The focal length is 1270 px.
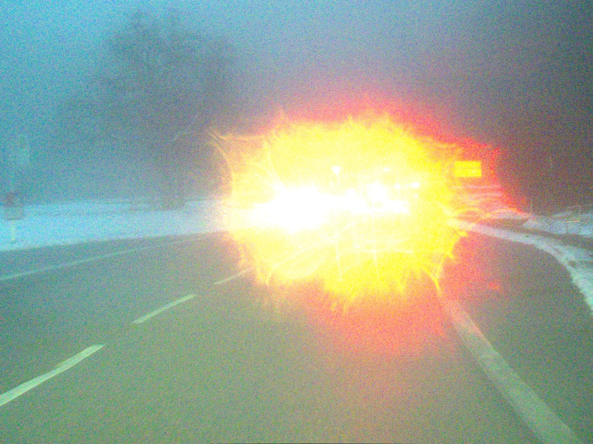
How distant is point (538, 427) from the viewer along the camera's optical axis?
852 cm

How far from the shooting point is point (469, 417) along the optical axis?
345 inches

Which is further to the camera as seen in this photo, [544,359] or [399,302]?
[399,302]

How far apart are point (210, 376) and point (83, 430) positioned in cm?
239

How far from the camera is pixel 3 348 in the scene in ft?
39.1

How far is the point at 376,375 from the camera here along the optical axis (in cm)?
1067

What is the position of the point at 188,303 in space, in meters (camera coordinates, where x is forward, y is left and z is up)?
(16.65, 1.41, -1.06)

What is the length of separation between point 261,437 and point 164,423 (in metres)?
0.68

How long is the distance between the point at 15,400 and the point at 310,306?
811 cm

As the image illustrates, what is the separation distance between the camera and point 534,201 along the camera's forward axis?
225ft

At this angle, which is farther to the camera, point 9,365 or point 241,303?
point 241,303

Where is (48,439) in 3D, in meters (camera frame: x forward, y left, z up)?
(7.60, 1.48, -1.29)

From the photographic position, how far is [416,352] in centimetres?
1235

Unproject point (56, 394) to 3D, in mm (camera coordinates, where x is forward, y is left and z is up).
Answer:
(9181, 1736, -1237)

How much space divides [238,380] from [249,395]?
2.52 ft

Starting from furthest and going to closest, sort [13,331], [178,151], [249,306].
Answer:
[178,151] > [249,306] > [13,331]

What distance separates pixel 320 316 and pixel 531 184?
5425 centimetres

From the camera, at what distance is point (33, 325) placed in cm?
1362

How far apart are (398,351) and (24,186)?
2337 cm

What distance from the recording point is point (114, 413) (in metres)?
8.48

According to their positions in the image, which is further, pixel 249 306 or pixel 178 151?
pixel 178 151

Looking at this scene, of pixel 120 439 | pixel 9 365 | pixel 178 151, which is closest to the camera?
pixel 120 439

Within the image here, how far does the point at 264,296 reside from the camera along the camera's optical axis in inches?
728
